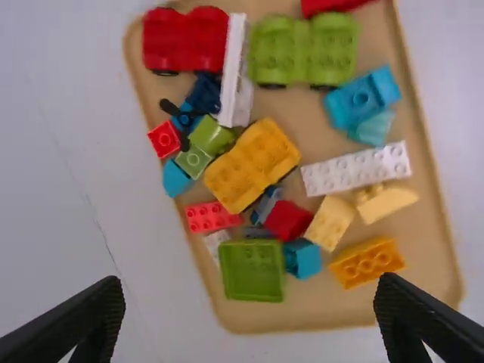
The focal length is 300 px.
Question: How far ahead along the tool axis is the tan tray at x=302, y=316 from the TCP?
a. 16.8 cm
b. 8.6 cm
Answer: a

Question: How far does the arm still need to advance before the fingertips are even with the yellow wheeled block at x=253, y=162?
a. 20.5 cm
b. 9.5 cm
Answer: a

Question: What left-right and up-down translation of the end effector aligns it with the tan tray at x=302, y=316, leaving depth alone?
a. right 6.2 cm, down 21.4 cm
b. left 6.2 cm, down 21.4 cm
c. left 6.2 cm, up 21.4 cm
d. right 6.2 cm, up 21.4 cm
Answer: a

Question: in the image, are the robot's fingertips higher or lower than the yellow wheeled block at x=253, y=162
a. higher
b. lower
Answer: b

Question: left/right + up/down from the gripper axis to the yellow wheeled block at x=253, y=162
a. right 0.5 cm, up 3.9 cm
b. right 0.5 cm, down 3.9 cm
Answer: b

